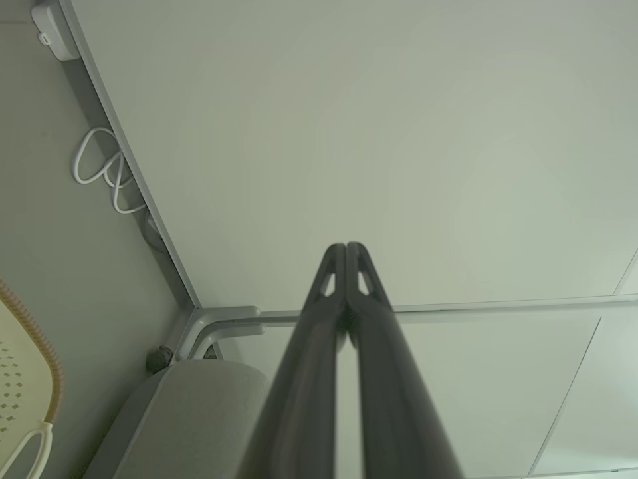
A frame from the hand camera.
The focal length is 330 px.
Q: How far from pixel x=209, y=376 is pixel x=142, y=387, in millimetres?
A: about 145 millimeters
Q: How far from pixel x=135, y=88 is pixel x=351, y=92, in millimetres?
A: about 411 millimeters
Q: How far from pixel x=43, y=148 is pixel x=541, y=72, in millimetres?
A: about 913 millimeters
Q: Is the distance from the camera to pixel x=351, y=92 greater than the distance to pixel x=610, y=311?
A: no
